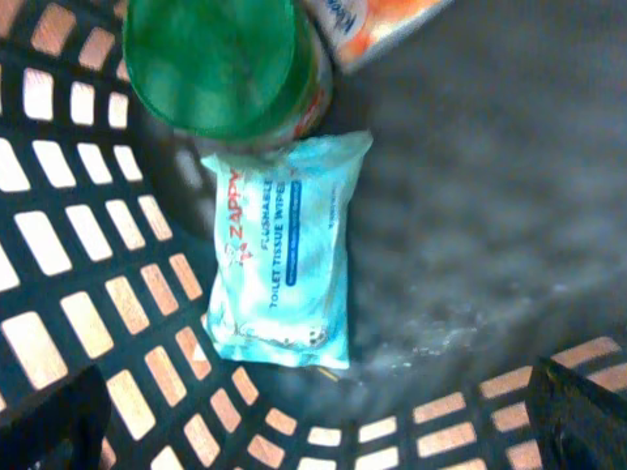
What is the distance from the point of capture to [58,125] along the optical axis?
7.49 inches

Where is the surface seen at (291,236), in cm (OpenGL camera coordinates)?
(-1.0, -0.1, -19.6)

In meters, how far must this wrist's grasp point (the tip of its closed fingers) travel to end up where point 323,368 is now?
0.155

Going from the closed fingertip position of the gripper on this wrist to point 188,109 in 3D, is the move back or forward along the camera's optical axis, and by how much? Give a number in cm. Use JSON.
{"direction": "forward", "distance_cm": 6.1}

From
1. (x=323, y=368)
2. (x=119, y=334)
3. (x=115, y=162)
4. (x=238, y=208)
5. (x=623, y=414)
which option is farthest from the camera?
(x=323, y=368)

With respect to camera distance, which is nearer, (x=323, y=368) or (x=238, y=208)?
(x=238, y=208)

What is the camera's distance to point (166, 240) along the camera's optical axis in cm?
22.8

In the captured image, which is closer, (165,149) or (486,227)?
(486,227)

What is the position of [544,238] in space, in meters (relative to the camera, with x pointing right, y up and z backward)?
(0.118, -0.002, -0.213)

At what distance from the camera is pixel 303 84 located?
0.162 metres

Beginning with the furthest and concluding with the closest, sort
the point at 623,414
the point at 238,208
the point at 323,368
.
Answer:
the point at 323,368
the point at 238,208
the point at 623,414

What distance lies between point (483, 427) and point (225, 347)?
13.0cm

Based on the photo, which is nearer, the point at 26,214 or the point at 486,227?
the point at 26,214

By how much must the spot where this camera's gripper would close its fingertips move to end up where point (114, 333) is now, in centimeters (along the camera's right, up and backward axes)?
(-8.2, -0.6, -7.9)

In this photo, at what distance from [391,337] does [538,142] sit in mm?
127

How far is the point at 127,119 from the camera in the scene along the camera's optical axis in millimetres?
231

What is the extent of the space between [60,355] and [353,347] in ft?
0.482

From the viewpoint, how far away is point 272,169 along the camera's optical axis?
0.635 feet

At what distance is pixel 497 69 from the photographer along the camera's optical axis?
0.208m

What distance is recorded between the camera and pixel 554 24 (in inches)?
7.85

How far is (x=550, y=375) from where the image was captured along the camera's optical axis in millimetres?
85

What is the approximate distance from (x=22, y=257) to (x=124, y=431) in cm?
7.4

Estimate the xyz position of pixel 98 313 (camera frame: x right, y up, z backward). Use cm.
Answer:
(-8.7, -3.2, -17.2)

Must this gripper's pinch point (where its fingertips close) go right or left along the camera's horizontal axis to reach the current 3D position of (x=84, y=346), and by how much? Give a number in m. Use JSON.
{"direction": "left", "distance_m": 0.087}

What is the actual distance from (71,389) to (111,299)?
10.5cm

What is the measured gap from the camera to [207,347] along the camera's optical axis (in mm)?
220

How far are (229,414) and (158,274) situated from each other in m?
0.078
